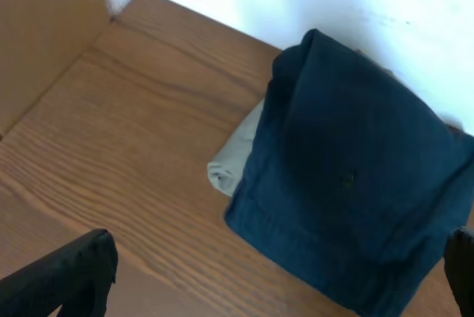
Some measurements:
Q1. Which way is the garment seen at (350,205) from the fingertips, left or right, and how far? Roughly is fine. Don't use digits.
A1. seven centimetres right

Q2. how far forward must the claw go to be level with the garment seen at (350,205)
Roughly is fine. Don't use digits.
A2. twenty-three centimetres

